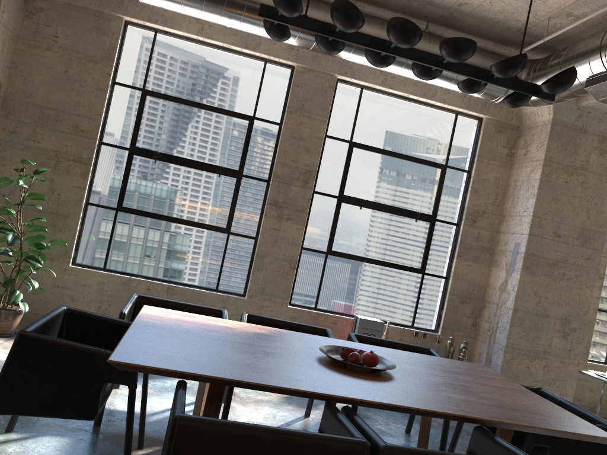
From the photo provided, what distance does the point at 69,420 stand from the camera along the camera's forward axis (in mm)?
3198

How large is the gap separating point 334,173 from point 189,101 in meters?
1.70

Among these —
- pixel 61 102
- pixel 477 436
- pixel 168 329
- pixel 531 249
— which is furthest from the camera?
pixel 531 249

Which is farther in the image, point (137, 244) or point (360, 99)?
point (360, 99)

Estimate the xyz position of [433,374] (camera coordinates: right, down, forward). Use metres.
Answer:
(0.76, 0.87, 3.10)

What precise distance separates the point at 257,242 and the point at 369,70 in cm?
221

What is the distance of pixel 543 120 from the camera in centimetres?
566

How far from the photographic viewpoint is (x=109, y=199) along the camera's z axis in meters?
5.34

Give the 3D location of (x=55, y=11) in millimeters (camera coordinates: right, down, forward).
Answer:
(-2422, -2110, 5133)

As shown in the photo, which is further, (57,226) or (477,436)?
(57,226)

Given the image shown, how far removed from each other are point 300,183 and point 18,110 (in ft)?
9.38

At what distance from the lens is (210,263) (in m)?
5.54

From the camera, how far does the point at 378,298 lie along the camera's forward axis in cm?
589

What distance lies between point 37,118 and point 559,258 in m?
5.51

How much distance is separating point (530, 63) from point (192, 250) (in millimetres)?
3910

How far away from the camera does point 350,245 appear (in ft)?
19.1

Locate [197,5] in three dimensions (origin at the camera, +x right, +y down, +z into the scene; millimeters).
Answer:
(-961, -2005, 4747)

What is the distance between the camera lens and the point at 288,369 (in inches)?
98.9

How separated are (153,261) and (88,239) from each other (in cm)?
68

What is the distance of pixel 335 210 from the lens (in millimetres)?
5772

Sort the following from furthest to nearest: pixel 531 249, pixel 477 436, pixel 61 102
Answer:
pixel 531 249 → pixel 61 102 → pixel 477 436

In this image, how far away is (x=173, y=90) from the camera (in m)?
5.43

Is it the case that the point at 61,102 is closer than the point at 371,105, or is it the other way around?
the point at 61,102
